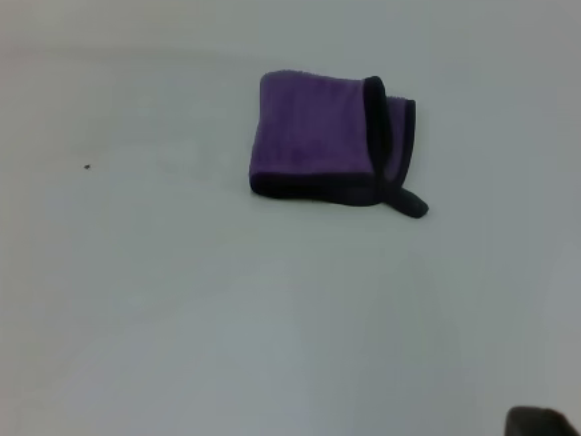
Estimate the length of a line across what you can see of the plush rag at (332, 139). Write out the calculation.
Real size: about 11.5 cm
Edge pixels: (257, 130), (412, 149)
Size in the image = sqrt((412 - 257)^2 + (149 - 130)^2) = 156 px
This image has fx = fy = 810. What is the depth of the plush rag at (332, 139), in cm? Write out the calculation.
Distance from the camera = focal length * real size / size in the image = 810 * 11.5 / 156 = 59.7 cm
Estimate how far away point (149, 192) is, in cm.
58.1
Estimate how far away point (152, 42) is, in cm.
66.4
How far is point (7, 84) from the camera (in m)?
0.635
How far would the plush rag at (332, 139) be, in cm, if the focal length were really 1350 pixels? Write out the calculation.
Distance from the camera = focal length * real size / size in the image = 1350 * 11.5 / 156 = 99.5 cm
